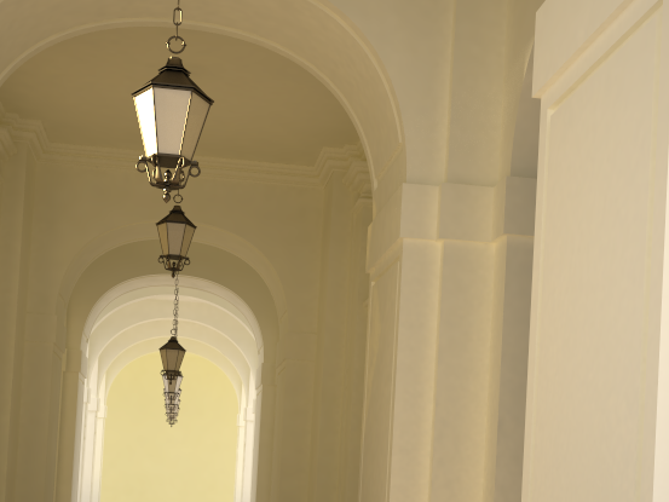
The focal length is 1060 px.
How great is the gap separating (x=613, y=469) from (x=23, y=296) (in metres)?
13.1

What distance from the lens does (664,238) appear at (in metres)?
3.84

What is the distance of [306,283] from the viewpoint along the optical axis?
16.9m

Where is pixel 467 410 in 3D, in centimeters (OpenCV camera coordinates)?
(103, 122, 810)

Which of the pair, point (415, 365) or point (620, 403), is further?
point (415, 365)

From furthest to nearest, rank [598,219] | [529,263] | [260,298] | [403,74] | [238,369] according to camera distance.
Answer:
[238,369]
[260,298]
[403,74]
[529,263]
[598,219]

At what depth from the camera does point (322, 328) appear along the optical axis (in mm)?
16113

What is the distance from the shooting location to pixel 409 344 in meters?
8.25

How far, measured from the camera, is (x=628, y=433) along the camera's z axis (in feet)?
12.8

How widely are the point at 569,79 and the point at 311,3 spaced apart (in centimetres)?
422

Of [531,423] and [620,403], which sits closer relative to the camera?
[620,403]

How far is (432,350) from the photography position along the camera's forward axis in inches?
325

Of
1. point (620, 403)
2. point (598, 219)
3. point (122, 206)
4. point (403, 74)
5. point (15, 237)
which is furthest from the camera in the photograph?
point (122, 206)

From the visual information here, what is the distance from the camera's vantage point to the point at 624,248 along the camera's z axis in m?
4.17

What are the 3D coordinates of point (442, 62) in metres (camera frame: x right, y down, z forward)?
(0.84, -1.44, 8.75)

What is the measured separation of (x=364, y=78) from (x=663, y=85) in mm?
5319

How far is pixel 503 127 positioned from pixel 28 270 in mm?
9789

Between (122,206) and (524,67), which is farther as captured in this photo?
(122,206)

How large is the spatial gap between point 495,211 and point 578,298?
3802 mm

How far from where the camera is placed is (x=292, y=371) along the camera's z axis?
16600mm

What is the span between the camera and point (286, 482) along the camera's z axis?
16220 millimetres

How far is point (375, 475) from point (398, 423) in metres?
0.74

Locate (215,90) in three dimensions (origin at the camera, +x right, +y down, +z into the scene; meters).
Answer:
(-1.52, -2.02, 14.14)
